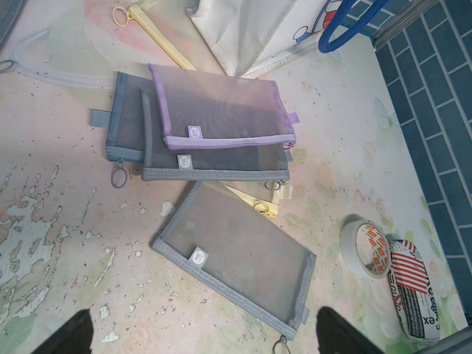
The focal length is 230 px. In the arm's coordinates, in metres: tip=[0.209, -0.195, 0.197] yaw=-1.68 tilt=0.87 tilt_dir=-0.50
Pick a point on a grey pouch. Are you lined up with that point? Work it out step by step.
Grey pouch: pixel (235, 259)
Spot straight below the gripper: (135, 280)
Error right in the picture ≈ 0.130 m
Error up in the picture ≈ 0.020 m
Picture right, in the arm's axes = (cos(yaw), sin(yaw)) = (cos(-1.68), sin(-1.68)) = (-0.109, -0.994)
Picture up, in the arm's axes = (-sin(yaw), cos(yaw)) = (0.994, -0.109)
Move = error right × picture right + error up × picture up = 0.130 × (-0.109, -0.994) + 0.020 × (0.994, -0.109) = (0.006, -0.131) m
New position = tip + move = (0.209, -0.195) + (0.006, -0.131) = (0.215, -0.326) m
Distance to move = √(0.006² + (-0.131)²) = 0.131 m
Lined up (within 0.02 m)? 0.131 ≥ 0.02, so no
